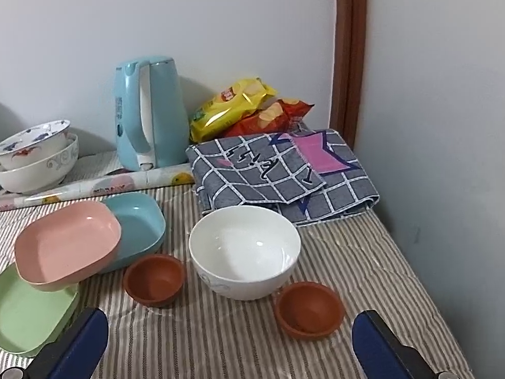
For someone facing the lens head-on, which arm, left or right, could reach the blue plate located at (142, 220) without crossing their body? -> Right.
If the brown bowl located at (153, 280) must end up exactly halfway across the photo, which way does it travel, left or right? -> Right.
